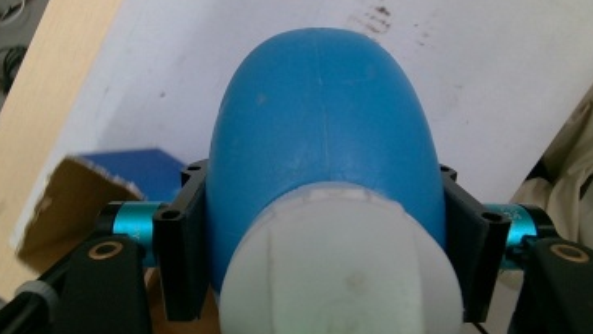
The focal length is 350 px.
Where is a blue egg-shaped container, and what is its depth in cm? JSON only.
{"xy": [323, 122], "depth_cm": 8.2}
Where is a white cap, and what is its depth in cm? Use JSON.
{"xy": [342, 302], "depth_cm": 5.4}
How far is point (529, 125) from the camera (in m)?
0.393
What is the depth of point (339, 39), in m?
0.097
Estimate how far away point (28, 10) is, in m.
1.090
